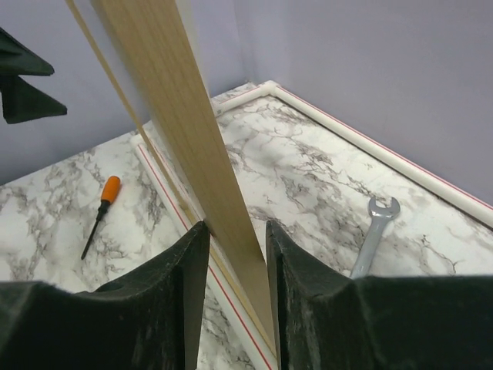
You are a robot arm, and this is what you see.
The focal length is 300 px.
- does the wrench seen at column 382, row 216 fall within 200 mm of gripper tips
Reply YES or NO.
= NO
